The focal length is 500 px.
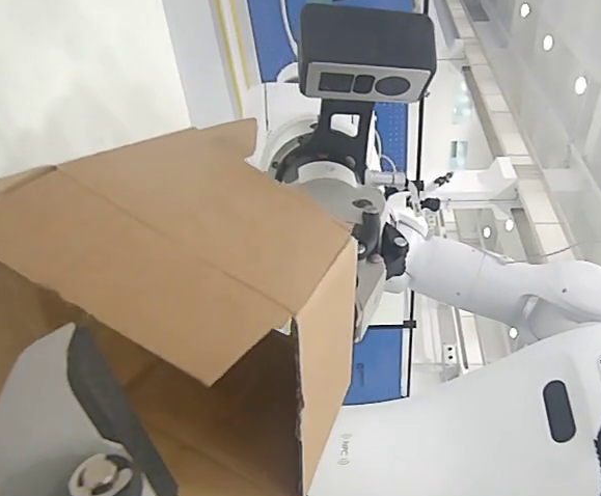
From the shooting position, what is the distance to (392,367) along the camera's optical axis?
4.246m

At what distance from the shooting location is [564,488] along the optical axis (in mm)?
366

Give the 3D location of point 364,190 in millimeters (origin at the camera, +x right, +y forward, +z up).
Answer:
(40, 318, 36)

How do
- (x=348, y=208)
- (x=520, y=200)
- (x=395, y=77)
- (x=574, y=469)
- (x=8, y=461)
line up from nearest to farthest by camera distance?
(x=8, y=461) < (x=395, y=77) < (x=348, y=208) < (x=574, y=469) < (x=520, y=200)

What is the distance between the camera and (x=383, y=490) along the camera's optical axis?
1.509 feet

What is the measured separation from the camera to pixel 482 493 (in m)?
0.408

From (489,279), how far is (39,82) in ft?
1.615

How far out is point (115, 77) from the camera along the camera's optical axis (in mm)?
583

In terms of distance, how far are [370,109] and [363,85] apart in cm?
6.0

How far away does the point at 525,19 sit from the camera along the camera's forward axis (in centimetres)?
683.2

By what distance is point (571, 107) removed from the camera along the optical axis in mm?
6208

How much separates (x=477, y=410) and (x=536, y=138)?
23.227 feet

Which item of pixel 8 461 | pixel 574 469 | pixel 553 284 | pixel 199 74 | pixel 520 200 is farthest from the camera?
pixel 520 200

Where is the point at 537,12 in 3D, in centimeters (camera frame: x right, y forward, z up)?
(315.3, 674.4, 316.9)

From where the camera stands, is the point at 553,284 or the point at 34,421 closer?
the point at 34,421

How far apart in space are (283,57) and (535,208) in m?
4.262

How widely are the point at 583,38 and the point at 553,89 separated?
2.476ft

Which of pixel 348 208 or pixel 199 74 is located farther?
pixel 199 74

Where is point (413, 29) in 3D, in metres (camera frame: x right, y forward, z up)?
(0.055, 0.255, 0.106)

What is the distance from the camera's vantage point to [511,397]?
0.461 m

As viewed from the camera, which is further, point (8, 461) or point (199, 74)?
point (199, 74)

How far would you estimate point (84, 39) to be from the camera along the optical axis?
1.710ft

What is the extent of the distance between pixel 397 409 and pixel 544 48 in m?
7.459
